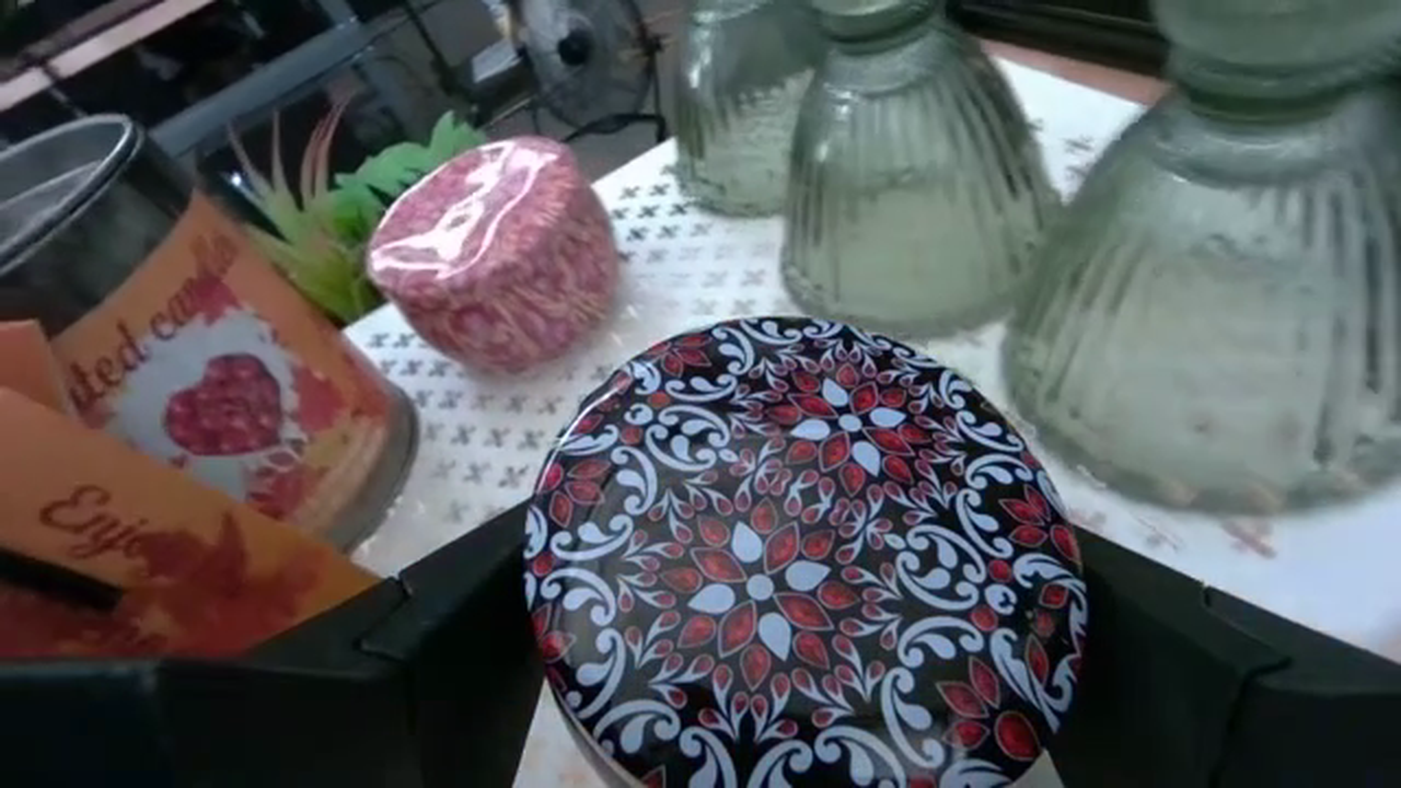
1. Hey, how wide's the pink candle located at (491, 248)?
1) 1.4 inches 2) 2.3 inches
2
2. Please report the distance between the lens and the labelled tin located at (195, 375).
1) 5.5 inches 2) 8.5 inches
1
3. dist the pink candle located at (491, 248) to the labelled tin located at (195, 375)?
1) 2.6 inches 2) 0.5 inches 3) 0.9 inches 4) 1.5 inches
1
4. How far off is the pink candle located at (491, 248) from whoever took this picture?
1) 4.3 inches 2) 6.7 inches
2
